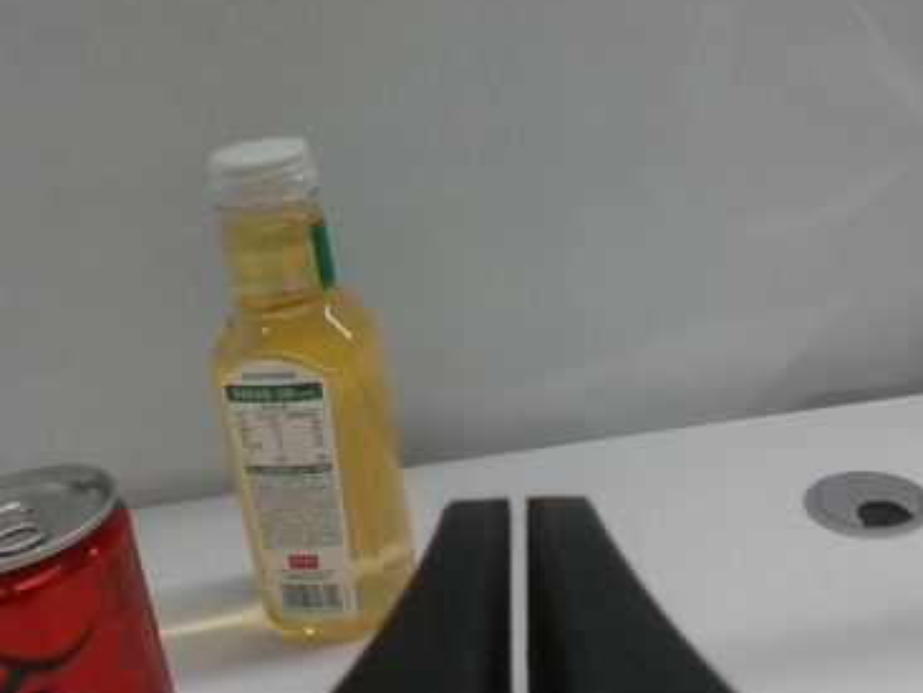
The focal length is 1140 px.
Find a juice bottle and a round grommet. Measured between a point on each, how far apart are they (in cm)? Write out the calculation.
Juice bottle: pixel (298, 401), depth ≈ 43.5 cm
Round grommet: pixel (866, 502), depth ≈ 52.4 cm
Gap across the image ≈ 25.3 cm
Depth gap = 52.4 − 43.5 = 8.9 cm
Distance = √(gap across the image² + depth gap²) = √(25.3² + 8.9²) = 26.8 cm
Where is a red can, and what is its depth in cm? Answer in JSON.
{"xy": [44, 606], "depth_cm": 30.9}
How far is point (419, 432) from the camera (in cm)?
62.9
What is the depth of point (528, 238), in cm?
60.0
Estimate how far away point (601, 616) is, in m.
0.090
